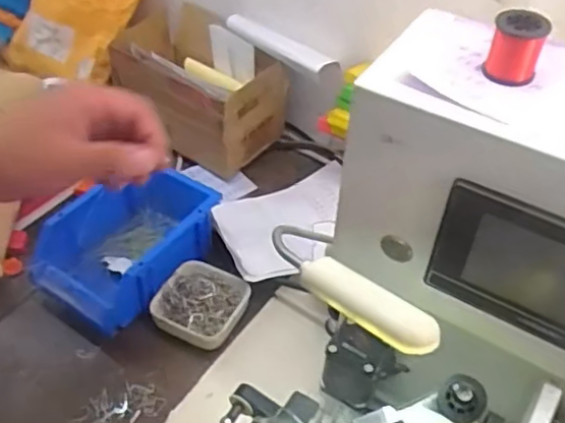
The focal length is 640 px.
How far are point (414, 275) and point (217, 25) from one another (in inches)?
20.16

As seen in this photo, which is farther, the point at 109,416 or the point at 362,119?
the point at 109,416

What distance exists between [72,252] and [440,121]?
0.478 meters

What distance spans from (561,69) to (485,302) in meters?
0.140

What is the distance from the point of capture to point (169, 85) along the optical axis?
0.750 meters

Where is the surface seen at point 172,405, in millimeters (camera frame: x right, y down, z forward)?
(-100, 177, 575)

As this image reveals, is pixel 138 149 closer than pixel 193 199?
Yes

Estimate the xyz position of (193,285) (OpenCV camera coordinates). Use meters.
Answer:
(-0.091, 0.075, 0.646)

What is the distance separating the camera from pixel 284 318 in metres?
0.652

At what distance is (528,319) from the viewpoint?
0.378 meters

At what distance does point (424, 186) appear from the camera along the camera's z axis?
37.4 cm

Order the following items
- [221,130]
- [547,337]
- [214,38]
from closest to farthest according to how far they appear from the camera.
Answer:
1. [547,337]
2. [221,130]
3. [214,38]

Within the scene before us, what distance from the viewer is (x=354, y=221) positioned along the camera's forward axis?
0.417 metres

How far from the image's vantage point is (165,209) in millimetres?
724

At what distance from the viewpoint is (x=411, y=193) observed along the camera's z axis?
1.257ft

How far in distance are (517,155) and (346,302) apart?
4.49 inches

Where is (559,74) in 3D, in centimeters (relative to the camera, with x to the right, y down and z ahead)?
(15.0, -7.4, 35.4)

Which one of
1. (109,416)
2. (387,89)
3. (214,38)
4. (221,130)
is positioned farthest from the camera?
(214,38)

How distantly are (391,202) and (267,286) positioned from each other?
285 mm

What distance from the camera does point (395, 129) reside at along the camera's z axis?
35.4 centimetres

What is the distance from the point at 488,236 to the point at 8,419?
44.9 centimetres

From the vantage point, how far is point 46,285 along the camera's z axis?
0.625 meters

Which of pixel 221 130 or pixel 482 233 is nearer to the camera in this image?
pixel 482 233
